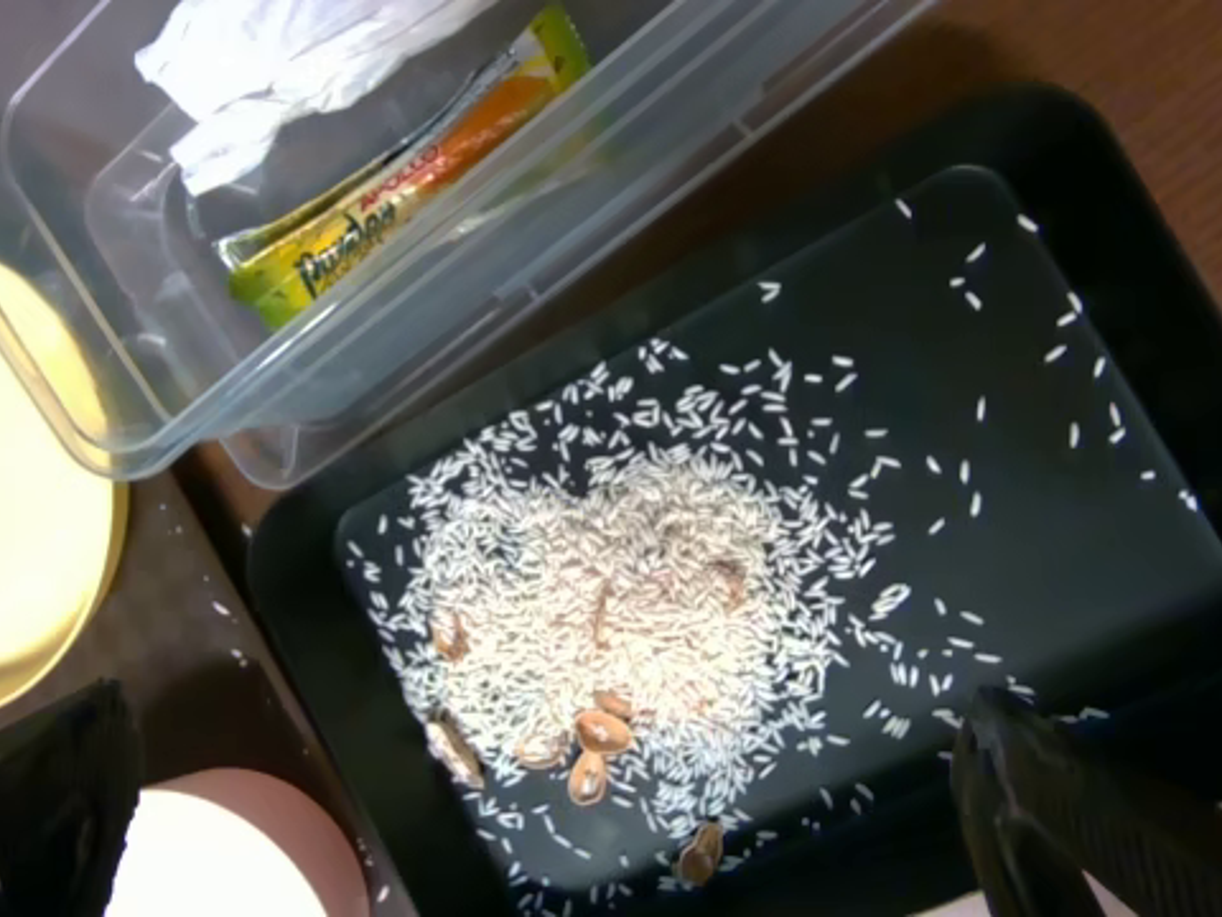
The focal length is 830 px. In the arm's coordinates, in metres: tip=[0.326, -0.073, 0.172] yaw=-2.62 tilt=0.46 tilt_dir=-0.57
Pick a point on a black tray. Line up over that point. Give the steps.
Black tray: pixel (1220, 678)
Spot straight below the gripper: (662, 553)
Error right in the picture ≈ 0.158 m
Error up in the picture ≈ -0.031 m
Picture right, in the arm's axes = (cos(yaw), sin(yaw)) = (cos(-2.62), sin(-2.62)) = (-0.867, -0.498)
Picture up, in the arm's axes = (-sin(yaw), cos(yaw)) = (0.498, -0.867)
Move = error right · picture right + error up · picture up = 0.158 · (-0.867, -0.498) + (-0.031) · (0.498, -0.867) = (-0.152, -0.052) m
New position = tip + move = (0.326, -0.073) + (-0.152, -0.052) = (0.174, -0.125) m
Distance to move = √((-0.152)² + (-0.052)²) = 0.161 m
Lined up to begin with (within 0.02 m)? 0.161 ≥ 0.02, so no
